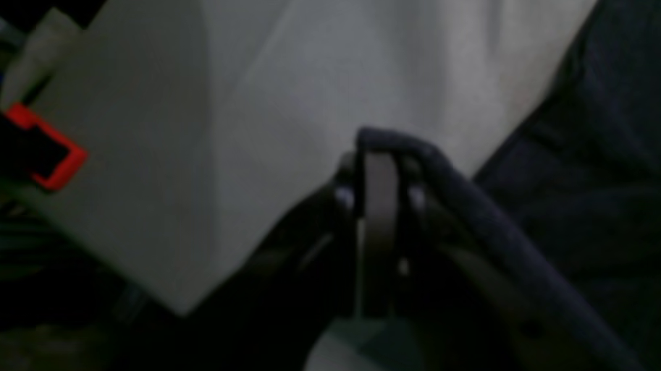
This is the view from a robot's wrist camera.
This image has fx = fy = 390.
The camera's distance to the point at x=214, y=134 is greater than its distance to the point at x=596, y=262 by 5 centimetres.
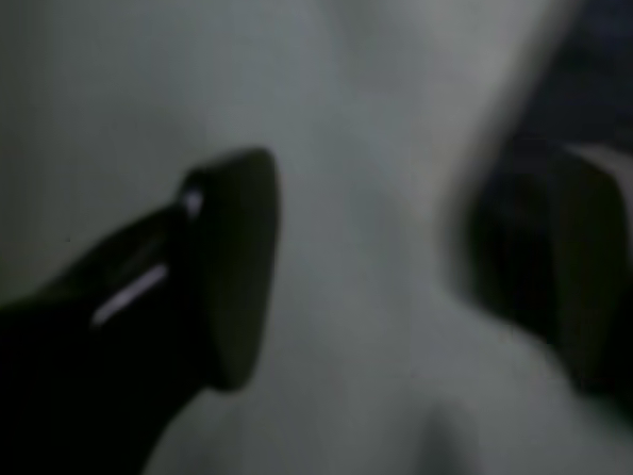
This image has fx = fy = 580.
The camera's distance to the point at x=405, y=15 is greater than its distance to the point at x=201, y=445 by 3 centimetres.
